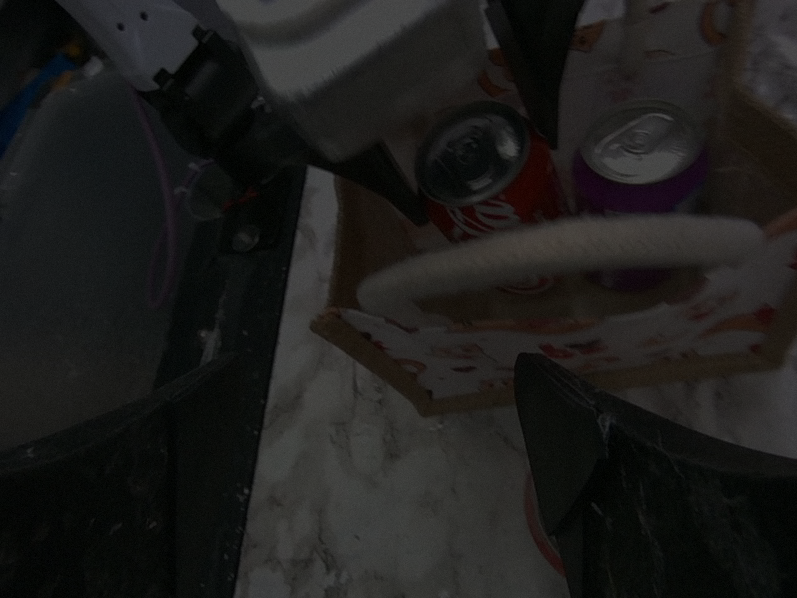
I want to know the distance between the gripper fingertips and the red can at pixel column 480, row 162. 11.2 centimetres
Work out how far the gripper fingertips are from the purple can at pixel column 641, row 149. 18.1 centimetres
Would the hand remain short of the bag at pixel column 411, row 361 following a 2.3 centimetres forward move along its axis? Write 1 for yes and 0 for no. 1
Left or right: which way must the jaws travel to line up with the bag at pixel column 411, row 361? right
